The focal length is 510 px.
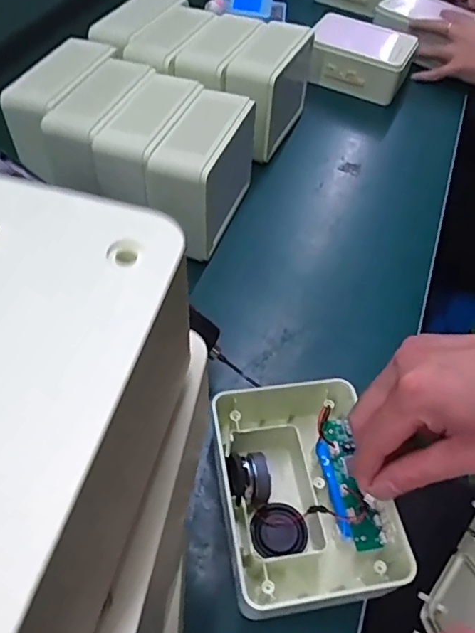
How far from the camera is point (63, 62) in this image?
0.521m

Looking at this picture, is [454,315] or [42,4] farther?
[42,4]

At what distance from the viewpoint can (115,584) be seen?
0.120m

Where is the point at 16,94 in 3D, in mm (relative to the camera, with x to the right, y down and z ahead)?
(-203, -204, 482)

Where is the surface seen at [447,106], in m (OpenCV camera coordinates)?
(0.291, -0.290, 0.724)

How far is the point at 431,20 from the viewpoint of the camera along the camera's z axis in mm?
747

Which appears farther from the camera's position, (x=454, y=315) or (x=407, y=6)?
(x=454, y=315)

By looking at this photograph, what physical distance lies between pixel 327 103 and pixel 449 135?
0.170m

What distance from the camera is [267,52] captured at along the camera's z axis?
0.562 metres

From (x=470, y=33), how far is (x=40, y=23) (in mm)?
1339

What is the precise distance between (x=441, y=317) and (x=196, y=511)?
0.765 meters

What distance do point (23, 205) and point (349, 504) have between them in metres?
0.284

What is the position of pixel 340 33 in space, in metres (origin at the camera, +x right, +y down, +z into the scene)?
(0.147, -0.402, 0.751)

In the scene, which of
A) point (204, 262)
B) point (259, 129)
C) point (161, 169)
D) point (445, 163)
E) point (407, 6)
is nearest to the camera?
point (161, 169)

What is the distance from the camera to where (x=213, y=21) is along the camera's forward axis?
59.7cm

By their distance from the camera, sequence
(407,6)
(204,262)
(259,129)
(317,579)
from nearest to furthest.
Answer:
1. (317,579)
2. (204,262)
3. (259,129)
4. (407,6)

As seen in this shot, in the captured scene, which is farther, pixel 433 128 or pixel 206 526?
pixel 433 128

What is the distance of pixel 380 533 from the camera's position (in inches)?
12.59

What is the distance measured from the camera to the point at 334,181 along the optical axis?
2.019ft

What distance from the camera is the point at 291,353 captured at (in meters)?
0.442

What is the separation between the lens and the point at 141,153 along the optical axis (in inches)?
17.34

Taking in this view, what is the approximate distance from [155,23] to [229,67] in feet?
0.336

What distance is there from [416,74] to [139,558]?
819mm
